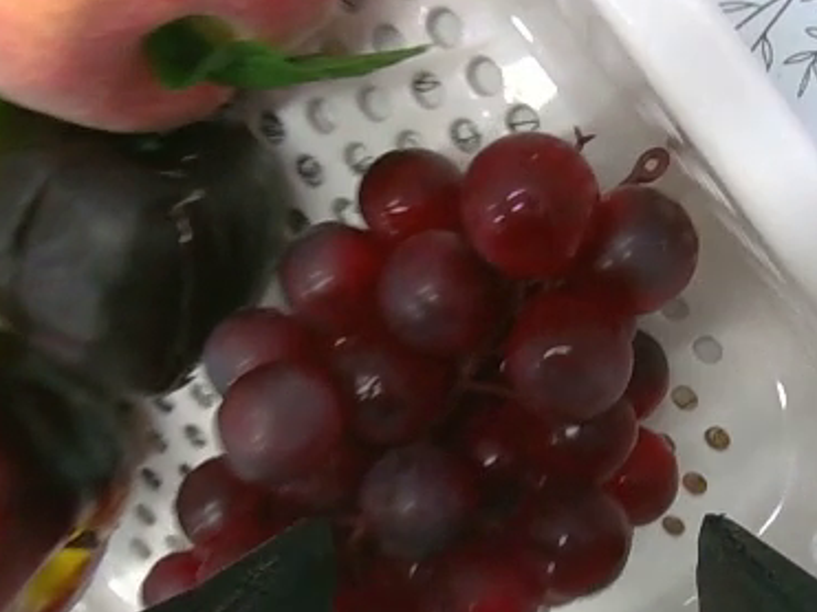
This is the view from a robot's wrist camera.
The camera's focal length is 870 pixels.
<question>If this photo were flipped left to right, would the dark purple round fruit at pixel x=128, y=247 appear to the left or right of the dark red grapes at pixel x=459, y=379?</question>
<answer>right</answer>
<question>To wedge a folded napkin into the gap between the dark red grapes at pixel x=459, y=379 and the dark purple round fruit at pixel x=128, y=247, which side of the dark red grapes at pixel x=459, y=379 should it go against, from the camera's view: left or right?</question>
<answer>left</answer>
